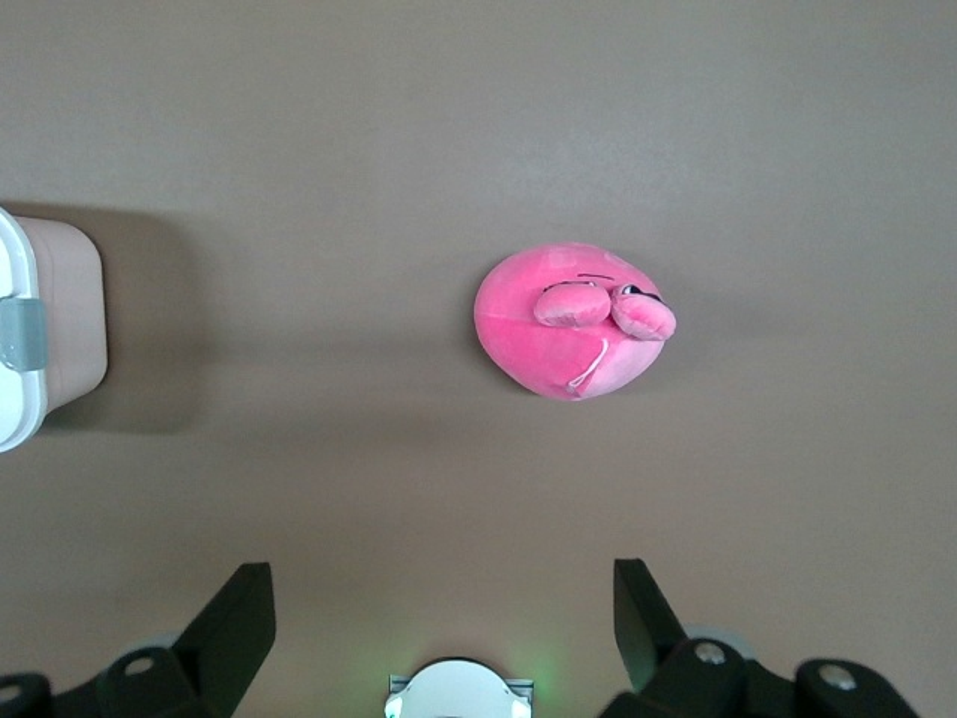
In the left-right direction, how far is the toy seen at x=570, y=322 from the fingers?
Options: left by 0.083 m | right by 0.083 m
right by 0.083 m
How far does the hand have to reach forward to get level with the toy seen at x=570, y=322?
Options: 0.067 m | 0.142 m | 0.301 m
0.301 m
